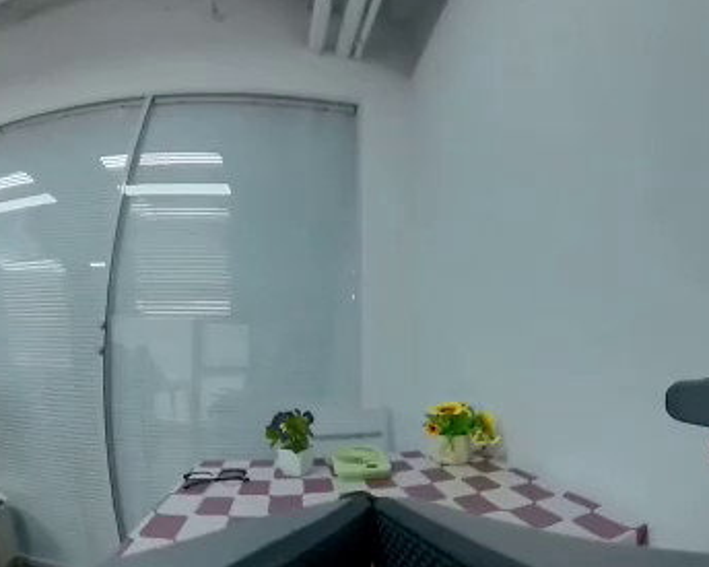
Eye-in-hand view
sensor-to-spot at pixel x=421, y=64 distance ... 5.3 ft
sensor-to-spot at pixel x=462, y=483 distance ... 1.8 ft
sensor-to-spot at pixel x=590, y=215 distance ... 1.8 ft
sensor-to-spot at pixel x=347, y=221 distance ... 4.8 ft
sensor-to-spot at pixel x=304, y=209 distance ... 4.7 ft
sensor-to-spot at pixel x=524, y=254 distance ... 2.4 ft
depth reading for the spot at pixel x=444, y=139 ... 4.1 ft
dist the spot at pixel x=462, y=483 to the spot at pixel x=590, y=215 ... 2.0 ft
